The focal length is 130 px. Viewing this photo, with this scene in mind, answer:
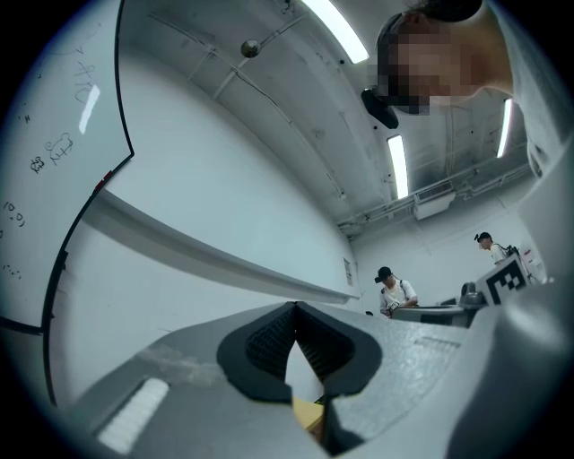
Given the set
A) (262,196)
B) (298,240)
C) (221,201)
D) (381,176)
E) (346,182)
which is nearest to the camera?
(221,201)

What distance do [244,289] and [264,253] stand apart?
30.5 centimetres

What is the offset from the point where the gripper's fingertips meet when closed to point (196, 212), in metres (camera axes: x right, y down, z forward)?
(-0.537, -0.165, 0.563)

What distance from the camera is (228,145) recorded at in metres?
1.055

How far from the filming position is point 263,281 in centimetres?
107.8

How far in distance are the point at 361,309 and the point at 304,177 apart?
2.994m

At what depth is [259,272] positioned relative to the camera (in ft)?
3.497

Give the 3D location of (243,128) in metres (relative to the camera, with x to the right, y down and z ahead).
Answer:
(-0.563, -1.242, 1.346)

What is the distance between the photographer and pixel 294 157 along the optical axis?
1800 millimetres

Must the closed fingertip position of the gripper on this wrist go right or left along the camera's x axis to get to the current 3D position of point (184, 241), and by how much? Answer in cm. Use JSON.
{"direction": "left", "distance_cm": 61.8}

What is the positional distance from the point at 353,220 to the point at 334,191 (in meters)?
1.007

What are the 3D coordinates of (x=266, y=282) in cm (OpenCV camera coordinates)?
(-20.1, 43.9, 110.5)

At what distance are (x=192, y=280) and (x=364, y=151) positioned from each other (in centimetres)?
261.5

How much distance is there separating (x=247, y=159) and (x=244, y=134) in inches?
16.80

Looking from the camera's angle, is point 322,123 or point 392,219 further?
point 392,219

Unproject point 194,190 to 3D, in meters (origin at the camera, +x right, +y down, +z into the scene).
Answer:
(-0.575, -0.247, 0.691)

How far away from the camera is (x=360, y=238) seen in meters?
3.362

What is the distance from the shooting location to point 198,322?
1.927ft

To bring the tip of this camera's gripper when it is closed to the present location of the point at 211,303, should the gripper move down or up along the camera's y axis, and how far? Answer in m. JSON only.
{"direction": "down", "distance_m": 0.381}

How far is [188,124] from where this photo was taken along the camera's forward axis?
0.749m

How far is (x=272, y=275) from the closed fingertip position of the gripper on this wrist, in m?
1.084

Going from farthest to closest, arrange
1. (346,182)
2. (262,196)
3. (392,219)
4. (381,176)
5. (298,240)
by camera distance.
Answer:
(392,219), (346,182), (381,176), (298,240), (262,196)

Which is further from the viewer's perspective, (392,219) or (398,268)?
(392,219)

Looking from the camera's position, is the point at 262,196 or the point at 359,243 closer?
the point at 262,196

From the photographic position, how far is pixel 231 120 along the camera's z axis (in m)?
1.215

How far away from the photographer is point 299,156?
1.789 m

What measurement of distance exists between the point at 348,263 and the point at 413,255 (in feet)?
5.005
